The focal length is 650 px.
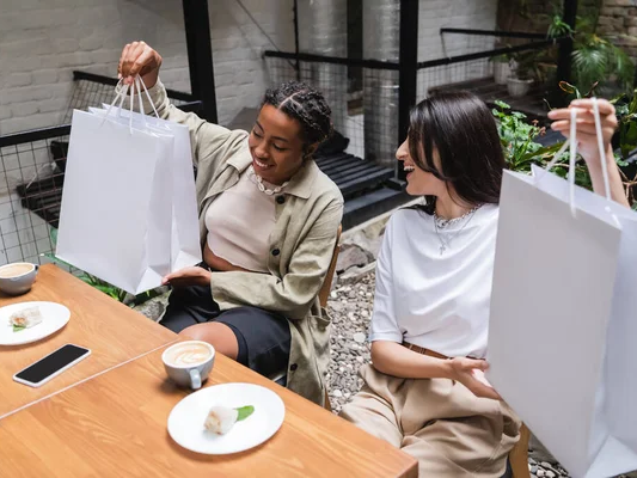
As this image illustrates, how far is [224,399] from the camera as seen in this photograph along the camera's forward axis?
106cm

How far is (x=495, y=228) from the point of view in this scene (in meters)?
1.30

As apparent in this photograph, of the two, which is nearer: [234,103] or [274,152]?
[274,152]

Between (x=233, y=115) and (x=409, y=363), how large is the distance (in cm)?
352

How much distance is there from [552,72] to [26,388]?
225 inches

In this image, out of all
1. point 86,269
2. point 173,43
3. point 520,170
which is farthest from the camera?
point 173,43

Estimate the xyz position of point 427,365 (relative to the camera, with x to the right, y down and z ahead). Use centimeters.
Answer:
(21, 24, 124)

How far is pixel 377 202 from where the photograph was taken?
3.67 m

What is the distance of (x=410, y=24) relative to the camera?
350cm

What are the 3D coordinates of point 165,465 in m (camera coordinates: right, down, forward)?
(-0.22, 0.32, 0.93)

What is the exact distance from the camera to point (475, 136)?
126 centimetres

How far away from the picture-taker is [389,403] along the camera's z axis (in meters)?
1.34

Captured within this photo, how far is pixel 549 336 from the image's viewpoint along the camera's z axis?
2.71ft

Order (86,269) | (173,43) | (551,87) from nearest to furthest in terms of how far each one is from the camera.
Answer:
(86,269)
(173,43)
(551,87)

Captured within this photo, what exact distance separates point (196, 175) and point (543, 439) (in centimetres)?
134

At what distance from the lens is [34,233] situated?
3436 mm

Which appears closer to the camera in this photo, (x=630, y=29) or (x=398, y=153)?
(x=398, y=153)

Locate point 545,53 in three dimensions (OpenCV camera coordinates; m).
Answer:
(2.12, -1.74, 6.02)

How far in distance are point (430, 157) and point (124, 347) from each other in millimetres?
700

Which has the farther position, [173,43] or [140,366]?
[173,43]

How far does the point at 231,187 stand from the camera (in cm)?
172

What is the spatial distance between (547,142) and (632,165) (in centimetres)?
217

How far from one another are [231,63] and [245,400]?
371 cm
